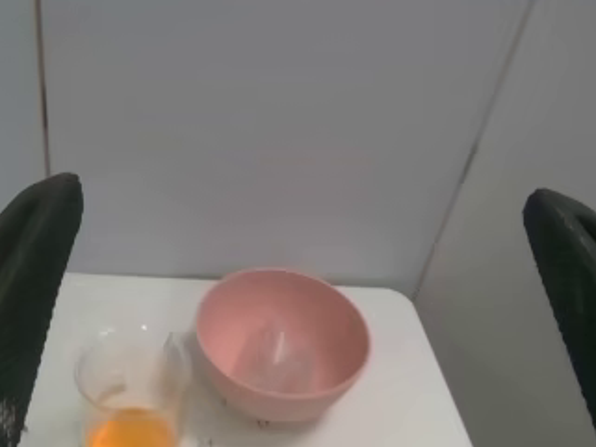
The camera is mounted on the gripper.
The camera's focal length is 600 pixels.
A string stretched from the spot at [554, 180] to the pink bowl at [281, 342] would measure 313 mm.
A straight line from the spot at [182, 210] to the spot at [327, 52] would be 205 mm long.
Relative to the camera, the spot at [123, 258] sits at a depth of 613 mm.
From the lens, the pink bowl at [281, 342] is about 570 mm away.
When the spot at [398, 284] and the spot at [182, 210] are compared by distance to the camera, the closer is the spot at [182, 210].
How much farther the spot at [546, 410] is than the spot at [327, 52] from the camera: 302 mm.
